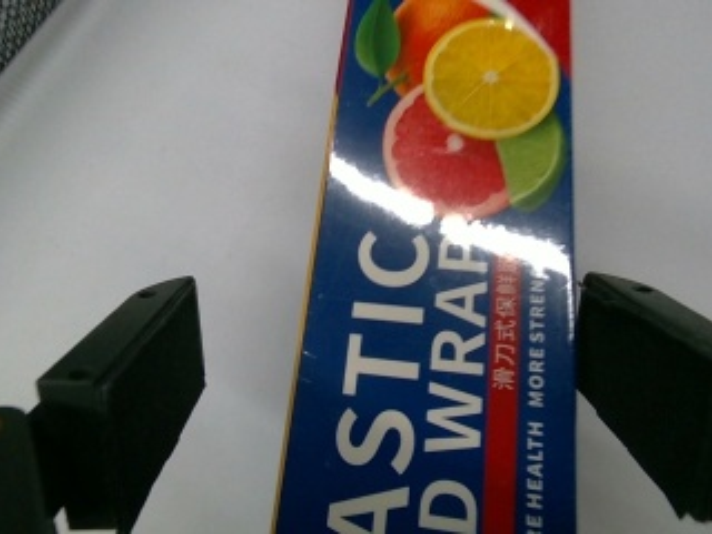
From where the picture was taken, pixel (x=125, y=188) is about 7 inches away.
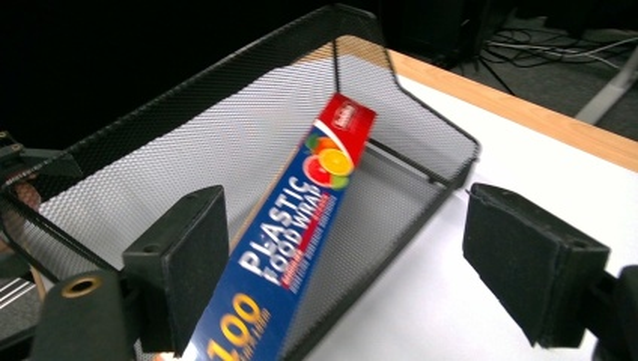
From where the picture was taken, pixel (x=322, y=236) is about 9 inches away.
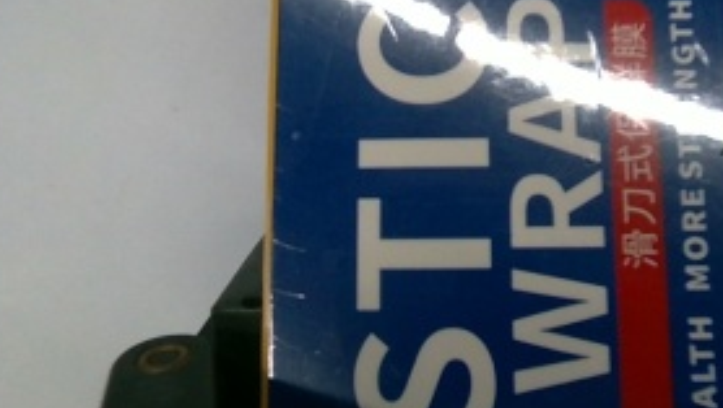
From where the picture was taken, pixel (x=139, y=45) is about 5 inches away.
